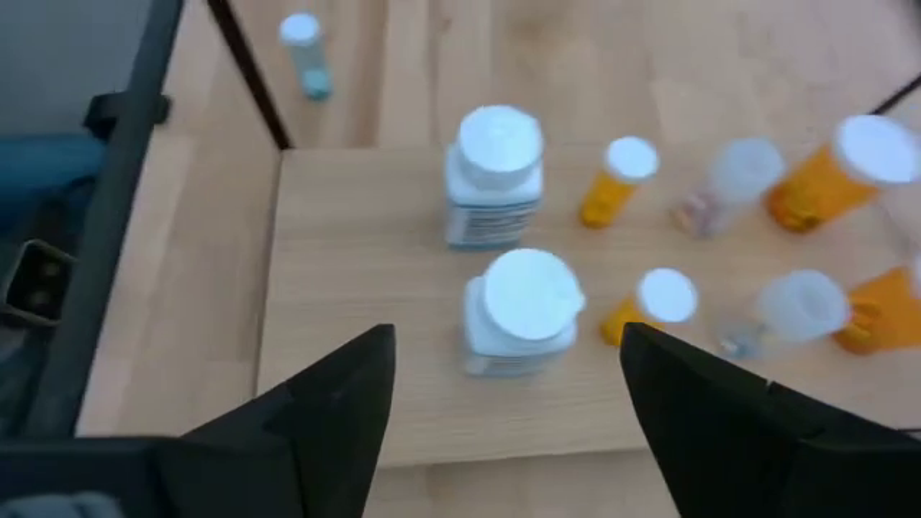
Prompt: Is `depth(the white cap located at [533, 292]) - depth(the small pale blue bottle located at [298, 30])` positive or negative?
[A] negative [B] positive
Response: [A] negative

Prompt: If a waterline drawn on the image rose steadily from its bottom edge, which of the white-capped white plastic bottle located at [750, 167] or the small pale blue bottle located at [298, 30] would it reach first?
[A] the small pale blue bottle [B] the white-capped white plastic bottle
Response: [B] the white-capped white plastic bottle

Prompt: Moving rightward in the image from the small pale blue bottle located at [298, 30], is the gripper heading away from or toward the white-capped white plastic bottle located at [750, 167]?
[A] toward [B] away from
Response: [A] toward

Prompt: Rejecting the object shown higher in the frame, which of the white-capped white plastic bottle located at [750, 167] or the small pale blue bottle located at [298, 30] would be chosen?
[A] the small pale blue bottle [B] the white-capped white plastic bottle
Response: [B] the white-capped white plastic bottle

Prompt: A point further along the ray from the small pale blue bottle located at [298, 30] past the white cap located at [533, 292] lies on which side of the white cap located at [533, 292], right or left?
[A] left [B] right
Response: [B] right

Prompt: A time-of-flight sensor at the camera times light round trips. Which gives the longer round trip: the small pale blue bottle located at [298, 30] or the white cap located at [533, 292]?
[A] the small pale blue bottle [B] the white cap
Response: [A] the small pale blue bottle

